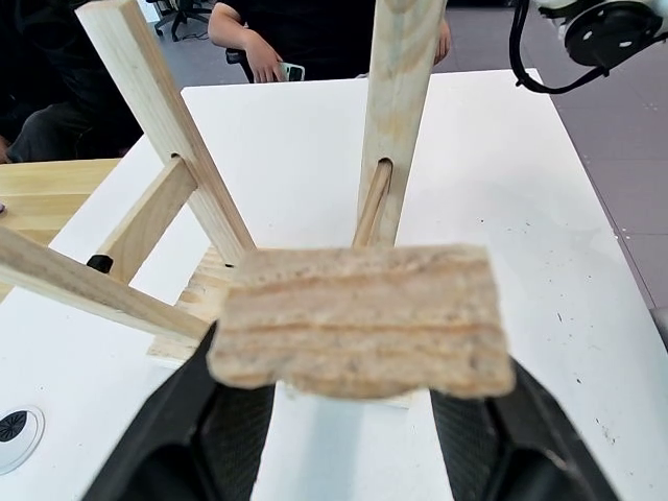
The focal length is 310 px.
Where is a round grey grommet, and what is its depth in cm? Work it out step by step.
Pixel: (22, 425)
Edge pixels: (22, 407), (22, 462)
Size in the image = 462 - 407 = 55 px
Real size ≈ 4.5 cm
Depth = focal length · real size / size in the image = 310 · 4.5 / 55 = 25.4 cm
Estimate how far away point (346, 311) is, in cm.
6.1
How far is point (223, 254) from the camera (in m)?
0.30
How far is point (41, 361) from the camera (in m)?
0.29
